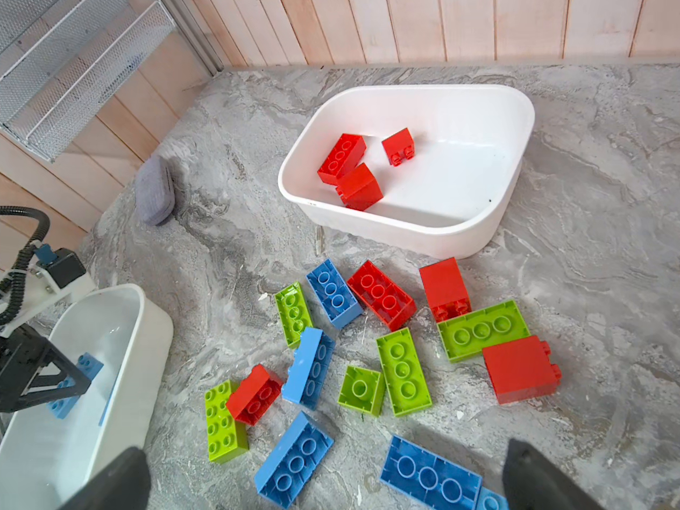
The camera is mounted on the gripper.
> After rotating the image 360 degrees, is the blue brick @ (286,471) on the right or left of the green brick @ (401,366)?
left
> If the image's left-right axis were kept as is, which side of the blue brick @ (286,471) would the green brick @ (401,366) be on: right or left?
right
